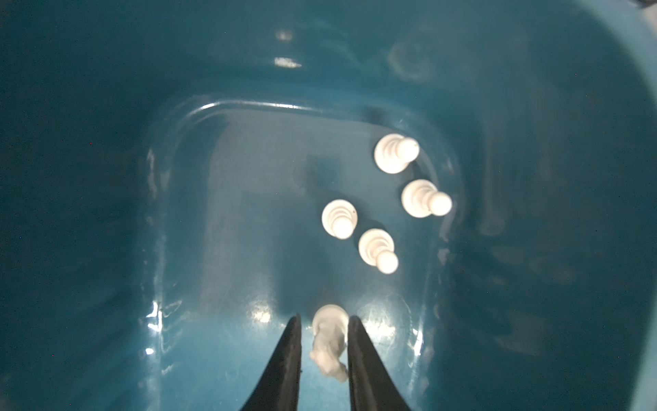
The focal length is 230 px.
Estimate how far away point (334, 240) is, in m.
0.11
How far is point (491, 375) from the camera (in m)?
0.08
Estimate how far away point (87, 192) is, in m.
0.08
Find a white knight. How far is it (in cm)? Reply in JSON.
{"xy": [328, 341], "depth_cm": 9.0}
